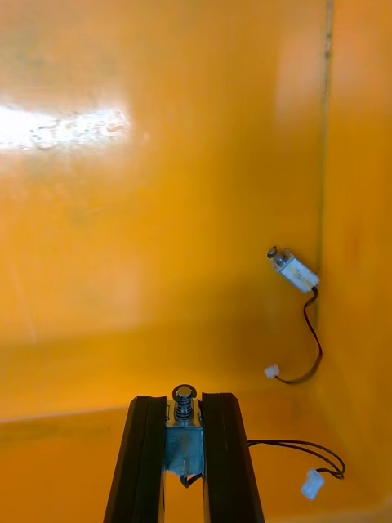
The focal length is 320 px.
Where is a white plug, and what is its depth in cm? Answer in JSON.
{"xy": [312, 484], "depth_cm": 14.2}
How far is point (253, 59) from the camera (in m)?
0.129
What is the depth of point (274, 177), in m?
0.146
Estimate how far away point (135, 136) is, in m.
0.137
